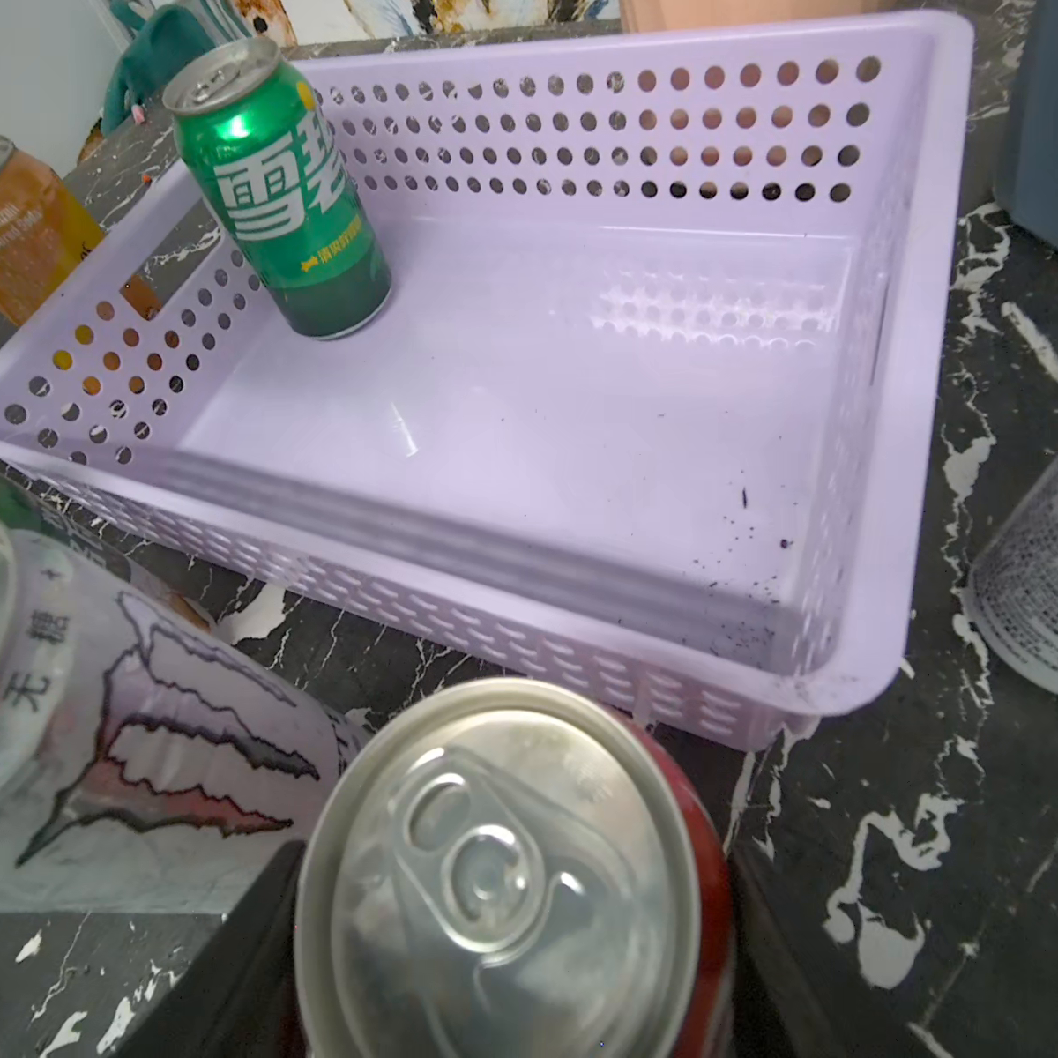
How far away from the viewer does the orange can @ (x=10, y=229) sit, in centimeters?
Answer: 27.4 centimeters.
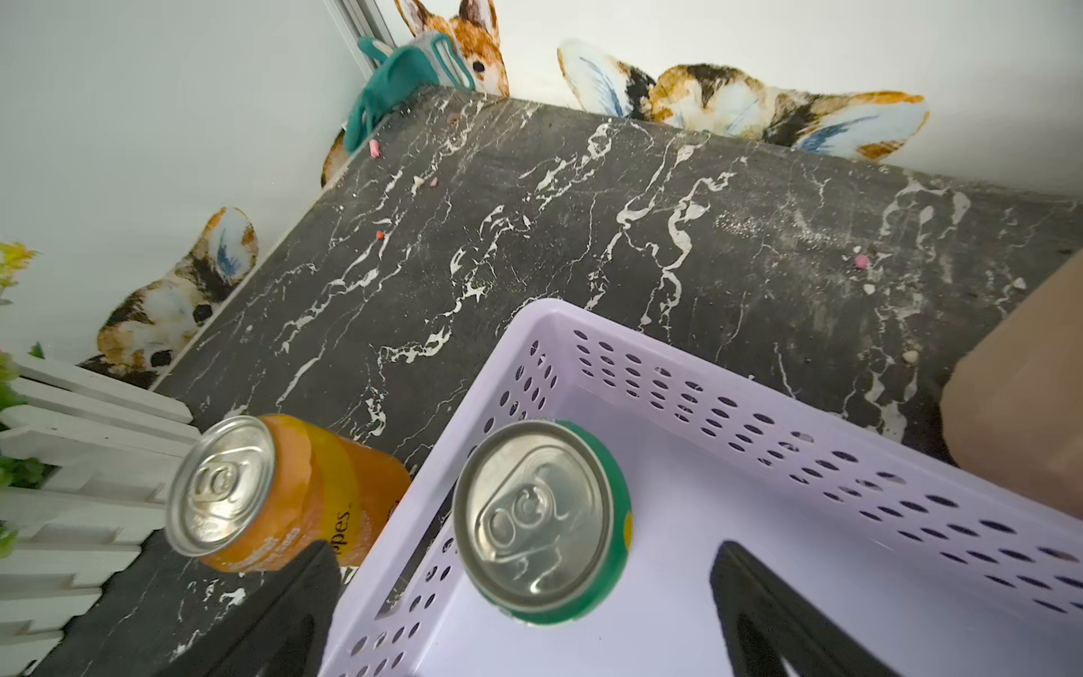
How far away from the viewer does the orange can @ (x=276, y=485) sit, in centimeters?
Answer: 15.7 centimeters.
